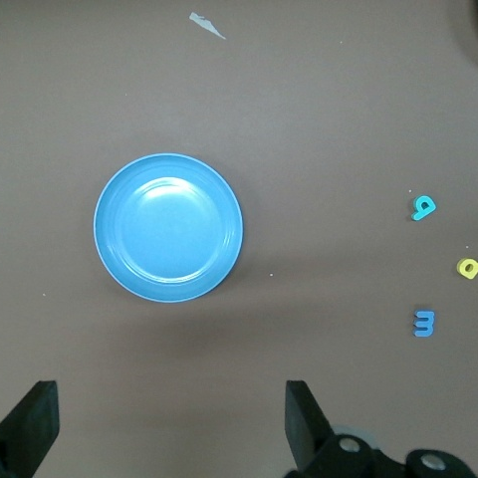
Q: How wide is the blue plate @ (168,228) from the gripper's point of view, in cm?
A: Roughly 19.8 cm.
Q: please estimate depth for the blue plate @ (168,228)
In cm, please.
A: It's 52.6 cm away.
